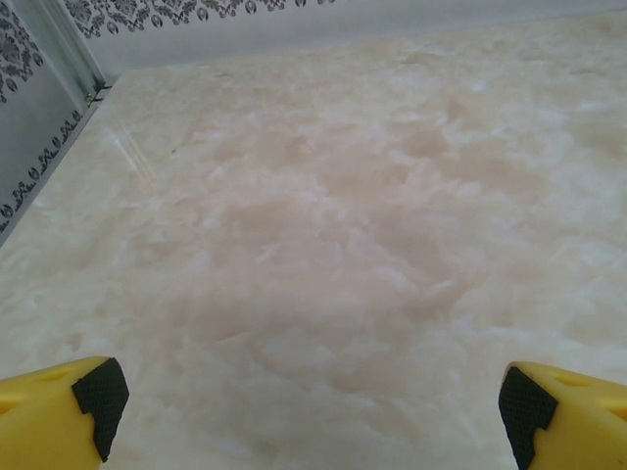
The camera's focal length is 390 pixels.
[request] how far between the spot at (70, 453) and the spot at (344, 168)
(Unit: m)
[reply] Around 0.270m, point to point.
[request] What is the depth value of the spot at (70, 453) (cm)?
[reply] Close to 7.6cm.
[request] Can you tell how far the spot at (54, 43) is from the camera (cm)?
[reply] It's about 47.2cm away.
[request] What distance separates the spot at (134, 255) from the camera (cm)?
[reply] Somewhere near 28.9cm.
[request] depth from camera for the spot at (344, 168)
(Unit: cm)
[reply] It's 31.5cm away.
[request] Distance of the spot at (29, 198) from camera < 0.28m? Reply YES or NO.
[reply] NO
